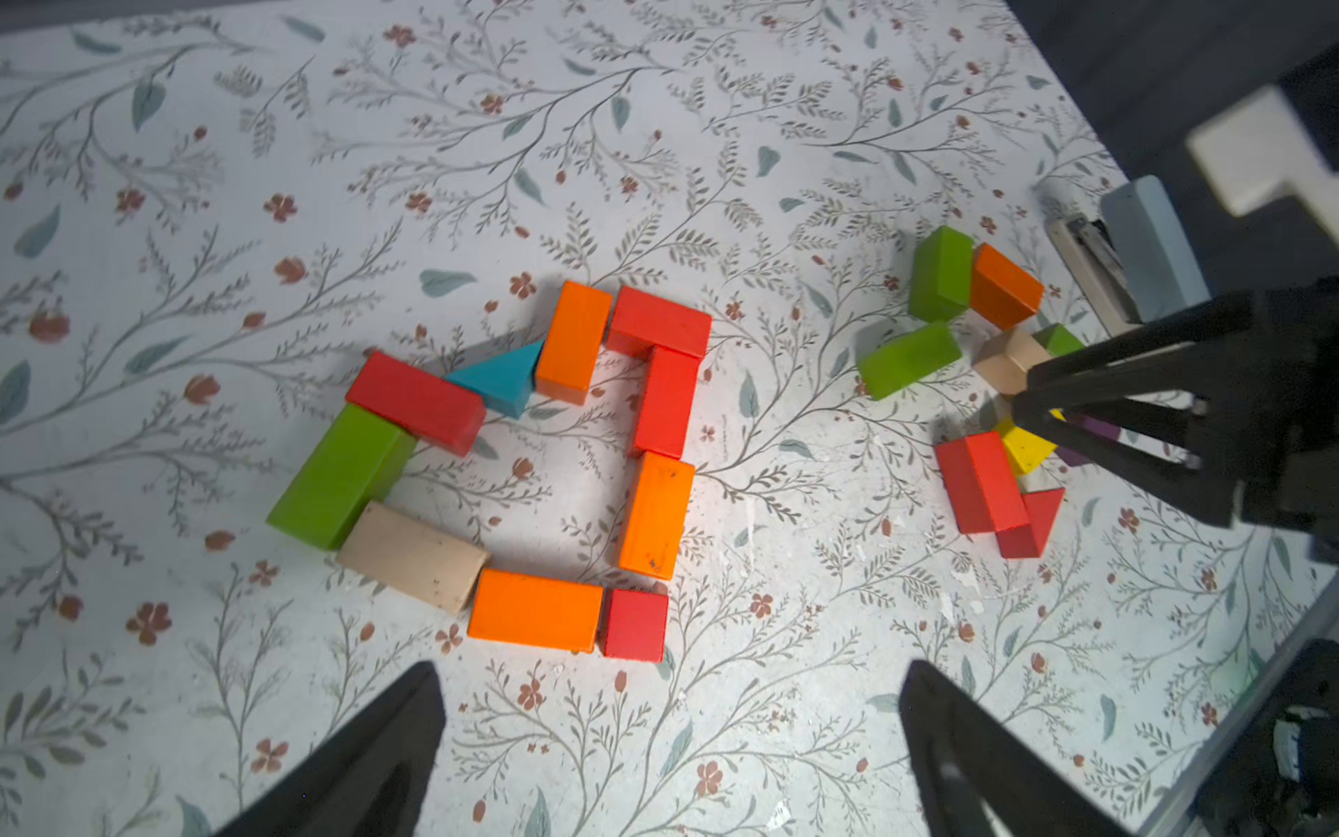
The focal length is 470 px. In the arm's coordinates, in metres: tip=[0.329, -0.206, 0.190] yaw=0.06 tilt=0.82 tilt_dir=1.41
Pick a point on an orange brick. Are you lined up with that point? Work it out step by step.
Orange brick: at (565, 367)
Spot straight below the gripper: (601, 626)
Error right in the image ≈ -0.026 m
Error up in the image ≈ 0.125 m
Image right, in the arm's axes = (cos(yaw), sin(yaw)) = (cos(0.06), sin(0.06)) = (0.998, 0.060)
Image up, in the arm's axes = (-sin(yaw), cos(yaw)) = (-0.060, 0.998)
Move = error right × image right + error up × image up = -0.026 × (0.998, 0.060) + 0.125 × (-0.060, 0.998) = (-0.033, 0.123) m
Goal = tip + move = (0.329, -0.206) + (-0.033, 0.123) = (0.296, -0.083) m
Length of the move = √((-0.033)² + 0.123²) = 0.127 m
Lined up (within 0.02 m)? 0.127 ≥ 0.02, so no
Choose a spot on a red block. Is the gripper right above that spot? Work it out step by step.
Red block: at (420, 402)
Spot straight below the gripper: (601, 626)
Error right in the image ≈ -0.095 m
Error up in the image ≈ 0.100 m
Image right, in the arm's axes = (cos(yaw), sin(yaw)) = (cos(0.06), sin(0.06)) = (0.998, 0.060)
Image up, in the arm's axes = (-sin(yaw), cos(yaw)) = (-0.060, 0.998)
Move = error right × image right + error up × image up = -0.095 × (0.998, 0.060) + 0.100 × (-0.060, 0.998) = (-0.101, 0.094) m
Goal = tip + move = (0.329, -0.206) + (-0.101, 0.094) = (0.228, -0.112) m
Length of the move = √((-0.101)² + 0.094²) = 0.138 m
Lined up (within 0.02 m)? 0.138 ≥ 0.02, so no
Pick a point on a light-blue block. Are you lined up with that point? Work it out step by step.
Light-blue block: at (499, 379)
Spot straight below the gripper: (601, 626)
Error right in the image ≈ -0.058 m
Error up in the image ≈ 0.116 m
Image right, in the arm's axes = (cos(yaw), sin(yaw)) = (cos(0.06), sin(0.06)) = (0.998, 0.060)
Image up, in the arm's axes = (-sin(yaw), cos(yaw)) = (-0.060, 0.998)
Move = error right × image right + error up × image up = -0.058 × (0.998, 0.060) + 0.116 × (-0.060, 0.998) = (-0.065, 0.112) m
Goal = tip + move = (0.329, -0.206) + (-0.065, 0.112) = (0.264, -0.094) m
Length of the move = √((-0.065)² + 0.112²) = 0.129 m
Lined up (within 0.02 m)? 0.129 ≥ 0.02, so no
